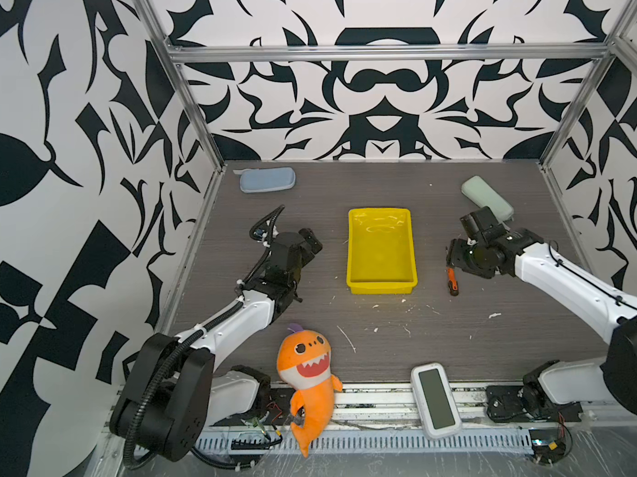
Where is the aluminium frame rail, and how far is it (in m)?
(173, 53), 0.939 m
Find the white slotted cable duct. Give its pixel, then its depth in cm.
(286, 443), 71.3 cm
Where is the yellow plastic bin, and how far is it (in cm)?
(381, 259), 99.3 cm
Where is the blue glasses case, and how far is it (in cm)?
(266, 179), 114.6 cm
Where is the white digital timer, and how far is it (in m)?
(441, 417), 0.700 m
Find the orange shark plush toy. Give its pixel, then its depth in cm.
(304, 359), 73.8 cm
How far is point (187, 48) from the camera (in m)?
0.96
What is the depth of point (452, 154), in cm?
126.6
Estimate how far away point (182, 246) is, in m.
1.07
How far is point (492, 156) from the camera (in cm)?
127.1
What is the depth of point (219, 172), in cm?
125.8
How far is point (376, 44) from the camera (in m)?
0.96
